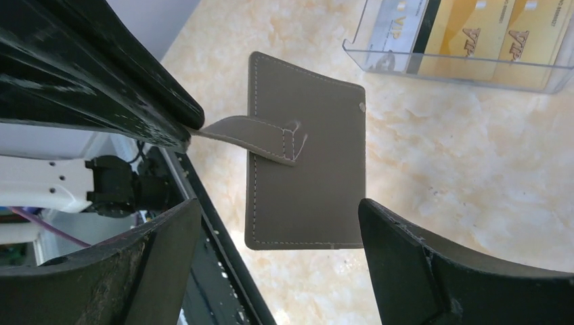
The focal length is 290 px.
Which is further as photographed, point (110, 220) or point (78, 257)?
point (110, 220)

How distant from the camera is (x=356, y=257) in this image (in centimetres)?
34.5

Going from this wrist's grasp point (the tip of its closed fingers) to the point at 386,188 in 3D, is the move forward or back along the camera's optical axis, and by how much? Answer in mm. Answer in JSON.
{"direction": "forward", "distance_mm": 187}

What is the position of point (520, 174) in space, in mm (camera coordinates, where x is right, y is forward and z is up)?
(219, 271, -9)

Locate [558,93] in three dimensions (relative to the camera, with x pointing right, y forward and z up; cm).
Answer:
(24.8, 26.4, 6.5)

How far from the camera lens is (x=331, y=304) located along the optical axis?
354mm

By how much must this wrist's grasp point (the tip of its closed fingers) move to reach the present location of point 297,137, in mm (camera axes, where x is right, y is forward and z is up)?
(9, 5, 34)

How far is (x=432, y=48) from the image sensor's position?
1.036ft

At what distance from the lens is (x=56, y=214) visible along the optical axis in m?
0.78

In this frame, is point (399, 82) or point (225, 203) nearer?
point (399, 82)

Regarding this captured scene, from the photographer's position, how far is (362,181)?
0.572ft

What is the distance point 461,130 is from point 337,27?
0.689 ft

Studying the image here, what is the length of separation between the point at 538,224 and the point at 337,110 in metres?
0.23

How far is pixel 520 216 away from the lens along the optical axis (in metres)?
0.27

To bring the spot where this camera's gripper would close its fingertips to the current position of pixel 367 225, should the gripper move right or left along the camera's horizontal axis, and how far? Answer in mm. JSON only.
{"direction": "right", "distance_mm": 41}

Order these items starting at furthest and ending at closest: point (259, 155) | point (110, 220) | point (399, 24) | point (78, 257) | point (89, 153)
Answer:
point (89, 153) → point (110, 220) → point (399, 24) → point (259, 155) → point (78, 257)

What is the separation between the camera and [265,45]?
1.511 ft

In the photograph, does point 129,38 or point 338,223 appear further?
point 338,223

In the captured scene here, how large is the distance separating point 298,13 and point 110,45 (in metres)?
0.40

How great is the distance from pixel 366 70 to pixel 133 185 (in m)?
0.39

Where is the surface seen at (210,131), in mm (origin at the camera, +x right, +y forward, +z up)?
(-32, 124, 14)

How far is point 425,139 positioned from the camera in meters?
0.32

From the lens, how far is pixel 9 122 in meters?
0.11

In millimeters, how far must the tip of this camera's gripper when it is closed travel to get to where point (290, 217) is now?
11

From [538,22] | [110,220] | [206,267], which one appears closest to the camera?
[538,22]

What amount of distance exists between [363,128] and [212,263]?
0.37m

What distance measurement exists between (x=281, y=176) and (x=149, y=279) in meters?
0.07
